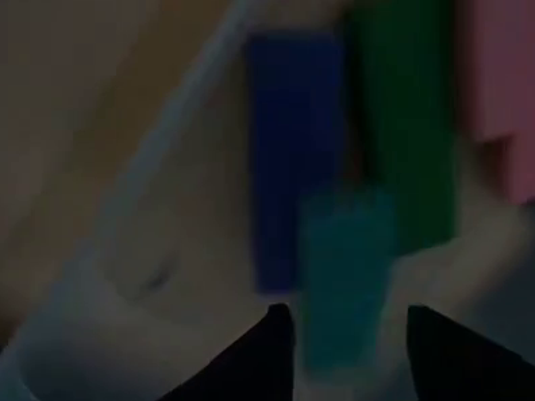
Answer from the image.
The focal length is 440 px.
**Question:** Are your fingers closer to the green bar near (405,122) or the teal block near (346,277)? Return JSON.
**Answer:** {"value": "teal block"}

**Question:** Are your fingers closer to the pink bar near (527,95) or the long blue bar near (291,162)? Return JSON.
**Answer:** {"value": "long blue bar"}

